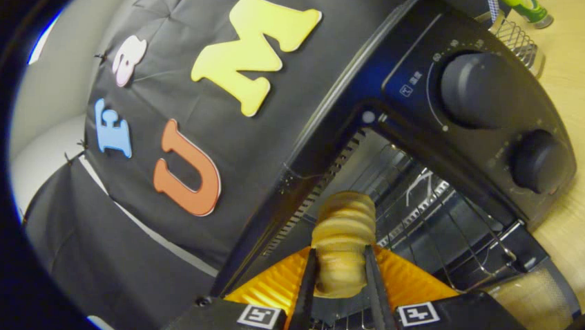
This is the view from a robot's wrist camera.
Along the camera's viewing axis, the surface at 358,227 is 14.4 cm out.
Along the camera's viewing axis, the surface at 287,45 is 46.7 cm out.
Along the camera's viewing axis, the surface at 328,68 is 44.3 cm out.
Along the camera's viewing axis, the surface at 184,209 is 71.0 cm out.
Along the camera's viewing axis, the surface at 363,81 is 7.3 cm out.
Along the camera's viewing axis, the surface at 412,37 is 6.1 cm out.
